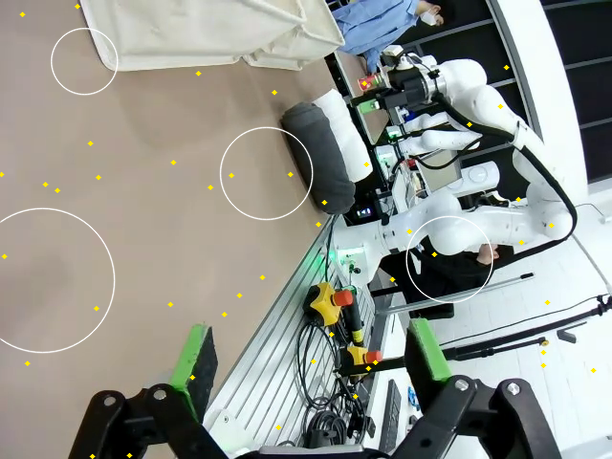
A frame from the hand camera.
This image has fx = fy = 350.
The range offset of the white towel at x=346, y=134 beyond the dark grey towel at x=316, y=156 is 15.0 centimetres.
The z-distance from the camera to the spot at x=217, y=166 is 40.4 centimetres.
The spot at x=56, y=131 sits 21.7 centimetres from the camera.
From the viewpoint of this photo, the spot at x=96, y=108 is 25.7 centimetres away.
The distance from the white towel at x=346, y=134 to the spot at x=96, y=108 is 56.7 centimetres.
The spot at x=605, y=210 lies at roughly 295.5 centimetres from the camera.
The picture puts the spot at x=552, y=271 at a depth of 269.7 centimetres.
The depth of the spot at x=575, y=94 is 302.7 centimetres.
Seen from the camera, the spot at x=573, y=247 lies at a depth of 279.6 centimetres.
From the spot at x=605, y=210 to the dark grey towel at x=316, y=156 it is 422.4 centimetres.
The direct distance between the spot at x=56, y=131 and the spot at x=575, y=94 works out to 473.9 centimetres.
